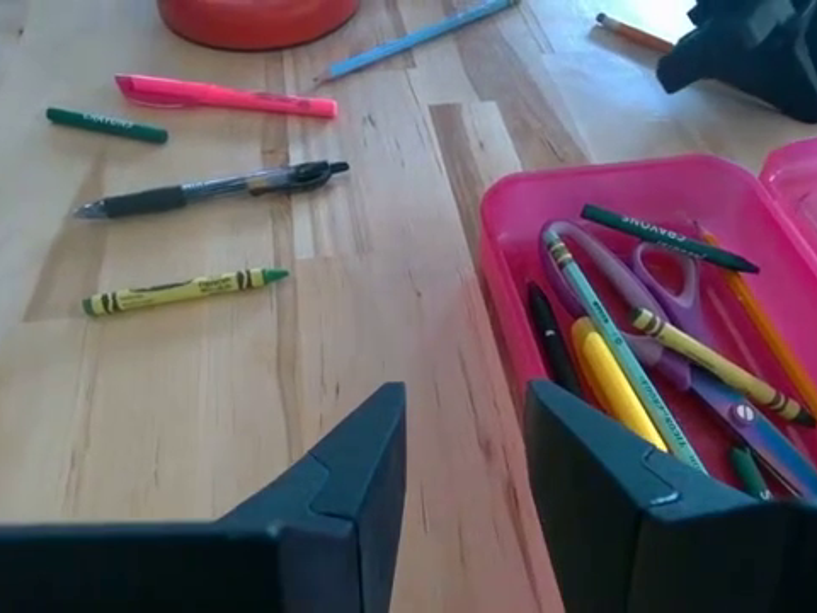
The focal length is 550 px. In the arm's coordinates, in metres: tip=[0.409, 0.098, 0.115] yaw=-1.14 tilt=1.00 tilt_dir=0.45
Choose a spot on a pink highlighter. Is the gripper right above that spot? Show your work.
Pink highlighter: pixel (148, 91)
Spot straight below the gripper: (445, 551)
Error right in the picture ~ -0.171 m
Error up in the picture ~ 0.253 m
Picture right, in the arm's axes = (cos(yaw), sin(yaw)) = (cos(-1.14), sin(-1.14)) = (0.418, -0.909)
Picture up, in the arm's axes = (-sin(yaw), cos(yaw)) = (0.909, 0.418)
Move = error right * picture right + error up * picture up = -0.171 * (0.418, -0.909) + 0.253 * (0.909, 0.418) = (0.158, 0.261) m
Goal = tip + move = (0.409, 0.098) + (0.158, 0.261) = (0.567, 0.359) m
Distance to move = sqrt(0.158**2 + 0.261**2) = 0.305 m
Lined up (within 0.02 m)? 0.305 >= 0.02, so no
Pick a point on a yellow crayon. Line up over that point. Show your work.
Yellow crayon: pixel (647, 322)
Spot straight below the gripper: (445, 551)
Error right in the picture ~ 0.087 m
Error up in the picture ~ 0.087 m
Picture right, in the arm's axes = (cos(yaw), sin(yaw)) = (cos(-1.14), sin(-1.14)) = (0.418, -0.909)
Picture up, in the arm's axes = (-sin(yaw), cos(yaw)) = (0.909, 0.418)
Move = error right * picture right + error up * picture up = 0.087 * (0.418, -0.909) + 0.087 * (0.909, 0.418) = (0.115, -0.043) m
Goal = tip + move = (0.409, 0.098) + (0.115, -0.043) = (0.524, 0.055) m
Distance to move = sqrt(0.115**2 + (-0.043)**2) = 0.123 m
Lined up before the move (within 0.02 m)? 0.123 >= 0.02, so no
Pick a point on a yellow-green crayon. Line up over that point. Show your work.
Yellow-green crayon: pixel (106, 303)
Spot straight below the gripper: (445, 551)
Error right in the picture ~ -0.152 m
Error up in the picture ~ 0.101 m
Picture right, in the arm's axes = (cos(yaw), sin(yaw)) = (cos(-1.14), sin(-1.14)) = (0.418, -0.909)
Picture up, in the arm's axes = (-sin(yaw), cos(yaw)) = (0.909, 0.418)
Move = error right * picture right + error up * picture up = -0.152 * (0.418, -0.909) + 0.101 * (0.909, 0.418) = (0.028, 0.180) m
Goal = tip + move = (0.409, 0.098) + (0.028, 0.180) = (0.437, 0.278) m
Distance to move = sqrt(0.028**2 + 0.180**2) = 0.182 m
Lined up before the move (within 0.02 m)? 0.182 >= 0.02, so no
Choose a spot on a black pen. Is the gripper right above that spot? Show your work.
Black pen: pixel (300, 177)
Spot straight below the gripper: (445, 551)
Error right in the picture ~ -0.073 m
Error up in the picture ~ 0.184 m
Picture right, in the arm's axes = (cos(yaw), sin(yaw)) = (cos(-1.14), sin(-1.14)) = (0.418, -0.909)
Picture up, in the arm's axes = (-sin(yaw), cos(yaw)) = (0.909, 0.418)
Move = error right * picture right + error up * picture up = -0.073 * (0.418, -0.909) + 0.184 * (0.909, 0.418) = (0.137, 0.143) m
Goal = tip + move = (0.409, 0.098) + (0.137, 0.143) = (0.546, 0.241) m
Distance to move = sqrt(0.137**2 + 0.143**2) = 0.198 m
Lined up (within 0.02 m)? 0.198 >= 0.02, so no
